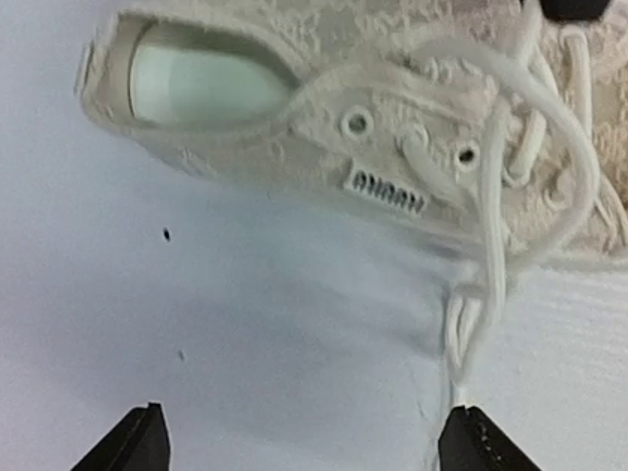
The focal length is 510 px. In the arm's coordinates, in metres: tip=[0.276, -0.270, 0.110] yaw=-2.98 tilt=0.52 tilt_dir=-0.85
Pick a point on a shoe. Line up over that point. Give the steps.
Shoe: at (335, 91)
Going straight down, the gripper lands at: (394, 297)
Gap right in the picture ≈ -0.006 m
Gap up in the picture ≈ 0.072 m
Picture right, in the arm's axes = (cos(yaw), sin(yaw)) = (cos(-2.98), sin(-2.98)) = (-0.987, -0.161)
Picture up, in the arm's axes = (-sin(yaw), cos(yaw)) = (0.161, -0.987)
Move = gap right * picture right + gap up * picture up = -0.006 * (-0.987, -0.161) + 0.072 * (0.161, -0.987) = (0.018, -0.070) m
New position = tip + move = (0.276, -0.270) + (0.018, -0.070) = (0.294, -0.340) m
Length of the move = sqrt(0.018^2 + (-0.070)^2) = 0.072 m
Lined up before the move (within 0.02 m)? 0.072 >= 0.02, so no
